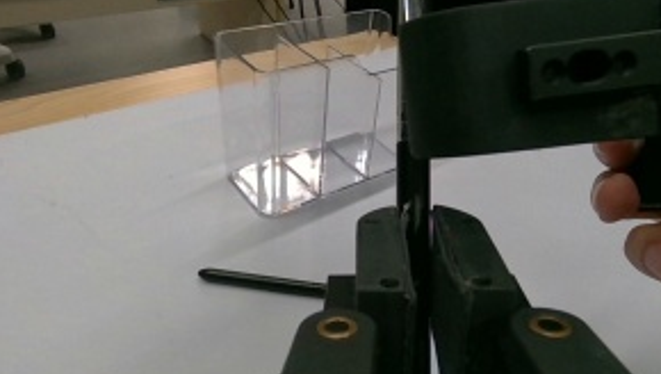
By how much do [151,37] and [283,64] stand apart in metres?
1.934

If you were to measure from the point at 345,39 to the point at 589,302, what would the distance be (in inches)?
9.32

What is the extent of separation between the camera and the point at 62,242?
0.299 m

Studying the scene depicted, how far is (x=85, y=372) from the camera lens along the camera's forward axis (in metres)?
0.232

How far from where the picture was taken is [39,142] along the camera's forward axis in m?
0.378

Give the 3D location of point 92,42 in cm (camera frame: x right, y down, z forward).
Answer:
(-90.1, -54.7, 198.6)

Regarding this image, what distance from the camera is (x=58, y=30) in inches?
80.30

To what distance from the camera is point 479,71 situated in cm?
8.0

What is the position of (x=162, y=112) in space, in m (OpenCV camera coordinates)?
(-0.137, -0.060, 0.423)

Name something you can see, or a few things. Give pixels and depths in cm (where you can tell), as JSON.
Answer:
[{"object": "clear plastic organizer", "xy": [308, 108]}, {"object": "thin black stick", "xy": [258, 283], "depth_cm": 27.7}]

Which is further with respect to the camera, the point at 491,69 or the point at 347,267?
the point at 347,267

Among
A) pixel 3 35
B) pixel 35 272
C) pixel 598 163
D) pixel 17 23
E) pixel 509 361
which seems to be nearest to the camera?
pixel 509 361

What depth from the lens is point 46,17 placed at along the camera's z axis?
52.51 inches

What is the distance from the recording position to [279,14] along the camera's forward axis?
1.644 meters

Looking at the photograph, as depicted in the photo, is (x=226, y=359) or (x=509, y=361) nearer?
(x=509, y=361)

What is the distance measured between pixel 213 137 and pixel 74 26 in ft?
6.647

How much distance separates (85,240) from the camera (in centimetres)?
30.1

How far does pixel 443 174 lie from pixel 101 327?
0.829ft
